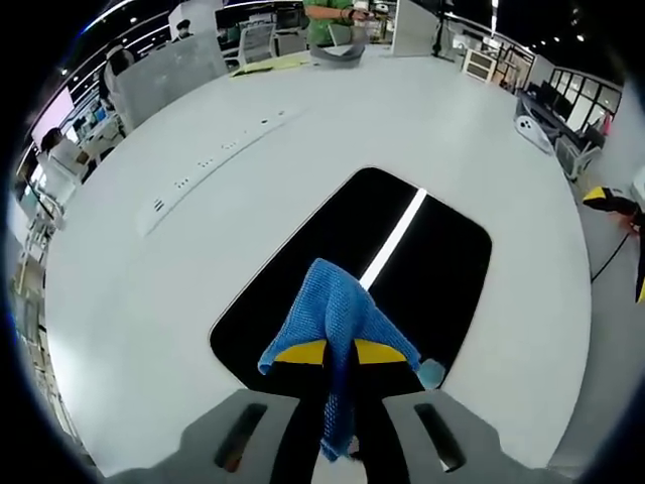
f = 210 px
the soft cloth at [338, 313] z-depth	11.1 centimetres
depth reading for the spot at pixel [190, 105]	38.8 centimetres
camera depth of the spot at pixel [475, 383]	11.5 centimetres
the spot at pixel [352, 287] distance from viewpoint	12.2 centimetres
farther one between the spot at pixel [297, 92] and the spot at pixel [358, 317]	the spot at pixel [297, 92]
